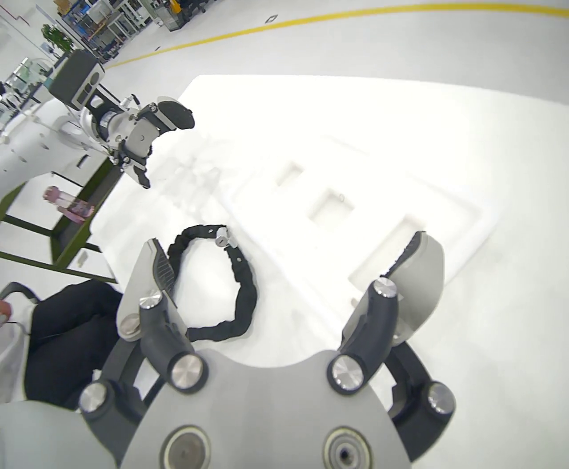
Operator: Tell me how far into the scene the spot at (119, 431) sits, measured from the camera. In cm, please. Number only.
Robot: 5.6
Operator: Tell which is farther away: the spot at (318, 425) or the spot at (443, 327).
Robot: spot at (443, 327)
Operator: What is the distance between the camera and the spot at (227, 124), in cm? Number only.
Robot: 49.9
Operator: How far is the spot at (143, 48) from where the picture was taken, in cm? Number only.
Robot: 405.6
